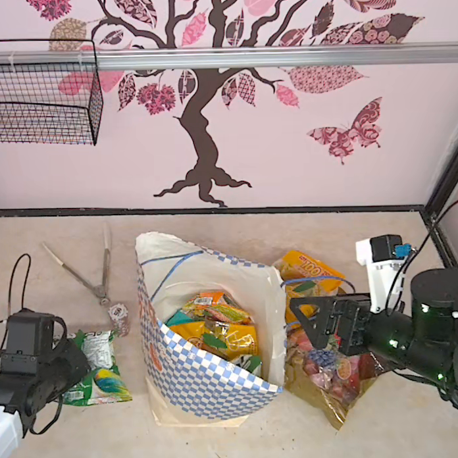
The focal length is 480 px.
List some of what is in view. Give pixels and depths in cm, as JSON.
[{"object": "metal tongs", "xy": [103, 297], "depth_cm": 105.7}]
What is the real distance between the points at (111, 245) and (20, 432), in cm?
63.8
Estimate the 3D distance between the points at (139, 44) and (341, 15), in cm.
38.9
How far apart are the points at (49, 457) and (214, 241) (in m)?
0.600
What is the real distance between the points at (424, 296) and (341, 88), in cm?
68.9
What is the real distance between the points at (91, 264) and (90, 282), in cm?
5.1
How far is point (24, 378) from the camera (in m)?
0.597
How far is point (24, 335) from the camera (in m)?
0.637
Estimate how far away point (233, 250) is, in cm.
115.7
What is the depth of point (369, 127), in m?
1.116
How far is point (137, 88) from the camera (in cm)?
102.3
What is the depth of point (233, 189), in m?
1.242
